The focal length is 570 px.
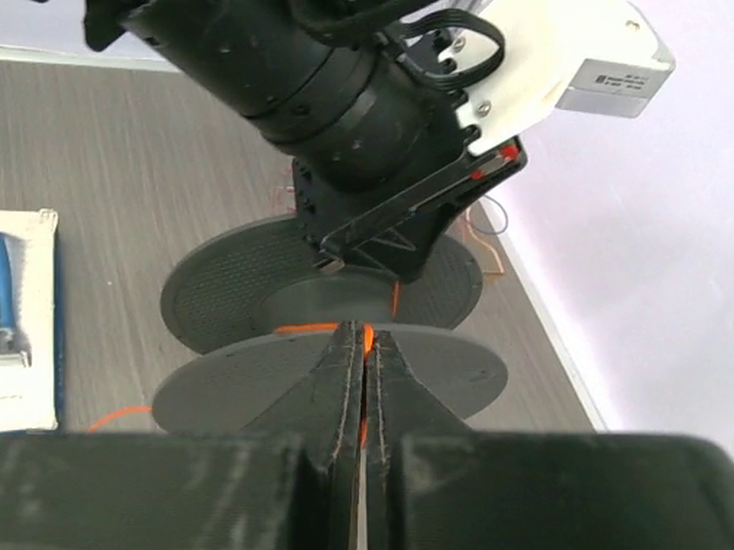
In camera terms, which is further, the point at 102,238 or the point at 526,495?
the point at 102,238

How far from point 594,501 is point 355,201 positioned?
0.202m

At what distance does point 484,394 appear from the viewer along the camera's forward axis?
319 millimetres

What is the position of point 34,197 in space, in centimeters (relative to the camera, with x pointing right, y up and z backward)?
(-30.5, 7.1, -51.9)

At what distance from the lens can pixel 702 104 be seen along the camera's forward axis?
1.829 feet

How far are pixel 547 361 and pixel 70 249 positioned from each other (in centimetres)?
53.4

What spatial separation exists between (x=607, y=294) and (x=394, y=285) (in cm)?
45.4

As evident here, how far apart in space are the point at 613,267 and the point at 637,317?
65 millimetres

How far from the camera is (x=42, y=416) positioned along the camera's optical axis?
0.406 m

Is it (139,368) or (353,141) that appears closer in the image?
(353,141)

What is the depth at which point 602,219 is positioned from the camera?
2.194ft

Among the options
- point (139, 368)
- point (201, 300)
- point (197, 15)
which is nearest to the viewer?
point (197, 15)

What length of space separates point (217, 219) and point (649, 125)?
473mm

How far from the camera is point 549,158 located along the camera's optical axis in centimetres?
72.5

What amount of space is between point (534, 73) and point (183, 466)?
19.3 cm

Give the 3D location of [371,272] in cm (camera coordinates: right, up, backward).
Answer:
(0.2, 0.1, -29.6)

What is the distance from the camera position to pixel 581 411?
0.669 metres

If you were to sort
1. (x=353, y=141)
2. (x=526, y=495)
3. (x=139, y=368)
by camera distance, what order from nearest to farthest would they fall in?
(x=526, y=495) → (x=353, y=141) → (x=139, y=368)

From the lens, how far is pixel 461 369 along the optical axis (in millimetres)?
289

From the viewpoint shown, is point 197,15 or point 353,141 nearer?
point 197,15

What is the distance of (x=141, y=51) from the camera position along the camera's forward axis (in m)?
0.662

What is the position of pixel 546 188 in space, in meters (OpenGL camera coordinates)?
(0.234, 0.112, -0.735)

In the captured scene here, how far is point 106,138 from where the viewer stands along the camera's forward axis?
584mm
